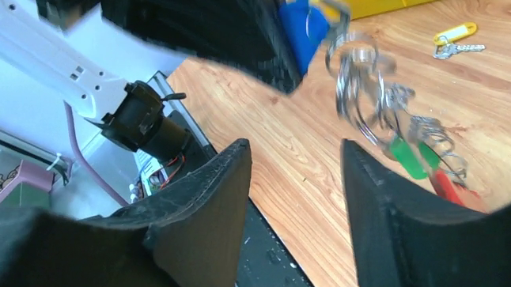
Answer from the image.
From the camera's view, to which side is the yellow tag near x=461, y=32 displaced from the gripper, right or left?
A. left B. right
B.
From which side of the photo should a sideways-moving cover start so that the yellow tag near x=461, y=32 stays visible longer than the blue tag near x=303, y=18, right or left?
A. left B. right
A.
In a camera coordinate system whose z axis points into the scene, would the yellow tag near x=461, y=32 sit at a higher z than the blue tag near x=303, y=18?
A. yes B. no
A.
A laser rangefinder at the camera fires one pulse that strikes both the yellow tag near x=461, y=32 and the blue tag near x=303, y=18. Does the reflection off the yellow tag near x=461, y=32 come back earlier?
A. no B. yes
A.
